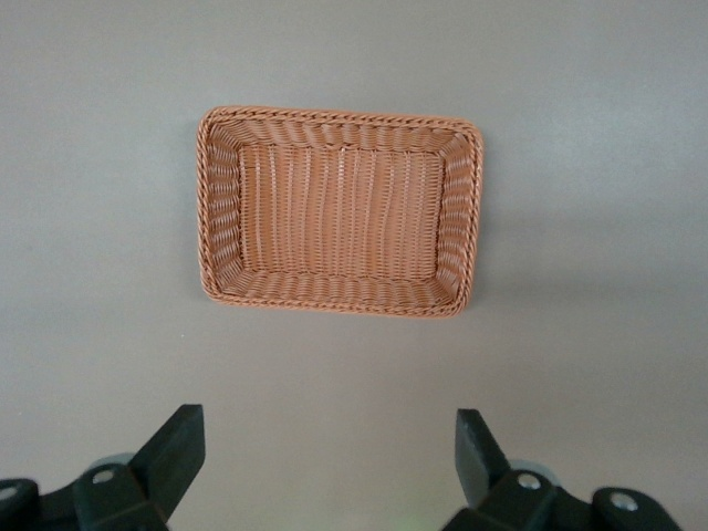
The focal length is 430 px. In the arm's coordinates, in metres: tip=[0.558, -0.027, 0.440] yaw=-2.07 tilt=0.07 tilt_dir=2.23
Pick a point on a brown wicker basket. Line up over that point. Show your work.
Brown wicker basket: at (335, 210)
Spot straight below the gripper: (359, 265)
Gap right in the picture ≈ -0.032 m
Gap up in the picture ≈ 0.077 m
Picture right, in the arm's axes = (cos(yaw), sin(yaw)) = (cos(-2.07), sin(-2.07)) = (-0.479, -0.878)
Picture up, in the arm's axes = (-sin(yaw), cos(yaw)) = (0.878, -0.479)
Move = gap right · picture right + gap up · picture up = -0.032 · (-0.479, -0.878) + 0.077 · (0.878, -0.479) = (0.083, -0.009) m
Goal = tip + move = (0.558, -0.027) + (0.083, -0.009) = (0.641, -0.036) m
Length of the move = √(0.083² + (-0.009)²) = 0.083 m
Already lined up (within 0.02 m)? 0.083 ≥ 0.02, so no
